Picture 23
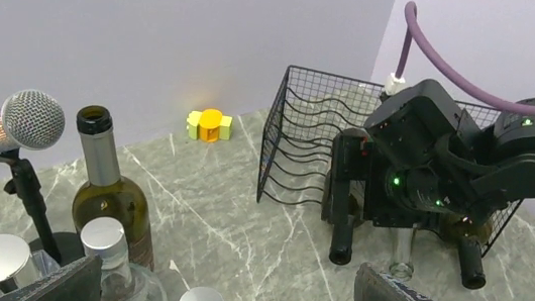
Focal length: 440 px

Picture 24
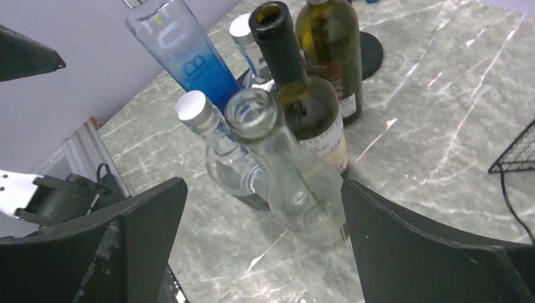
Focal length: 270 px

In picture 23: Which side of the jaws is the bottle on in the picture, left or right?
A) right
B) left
B)
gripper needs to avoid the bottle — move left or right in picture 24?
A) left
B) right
B)
